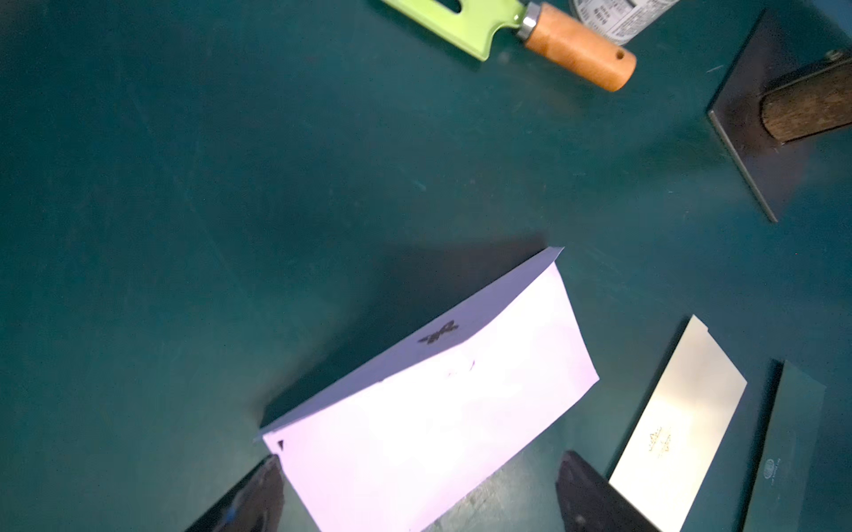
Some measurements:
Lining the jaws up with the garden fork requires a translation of 10.2 centimeters right and 12.8 centimeters up.
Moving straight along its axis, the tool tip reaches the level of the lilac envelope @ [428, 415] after 7.7 centimeters.
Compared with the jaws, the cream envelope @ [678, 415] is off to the right.
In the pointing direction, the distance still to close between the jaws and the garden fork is 17.7 centimeters.
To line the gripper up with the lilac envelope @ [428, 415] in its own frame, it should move 0.5 centimeters right and 7.2 centimeters down.
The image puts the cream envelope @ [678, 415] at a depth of 27.2 centimeters.
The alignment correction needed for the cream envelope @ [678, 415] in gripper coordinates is 23.6 centimeters right and 13.5 centimeters down.
